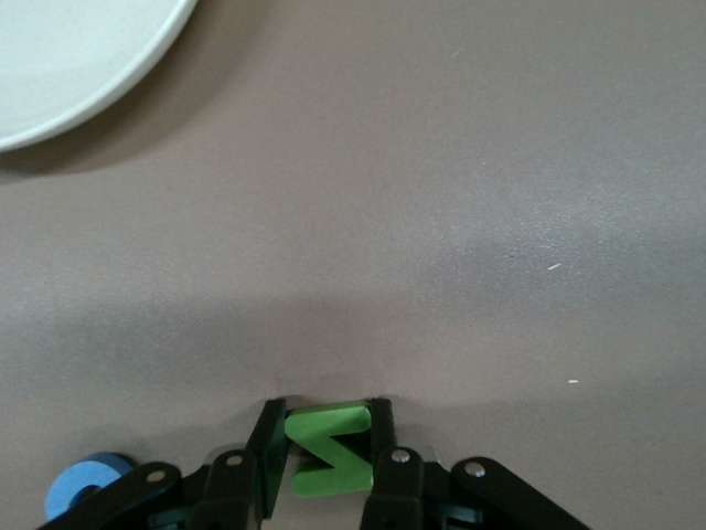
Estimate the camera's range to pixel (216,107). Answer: 0.165 m.
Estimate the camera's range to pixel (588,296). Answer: 0.157 m.
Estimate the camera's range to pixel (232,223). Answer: 0.163 m.
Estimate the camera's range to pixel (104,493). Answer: 0.101 m.
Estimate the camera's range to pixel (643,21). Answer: 0.161 m.
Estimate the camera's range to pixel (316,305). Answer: 0.161 m.
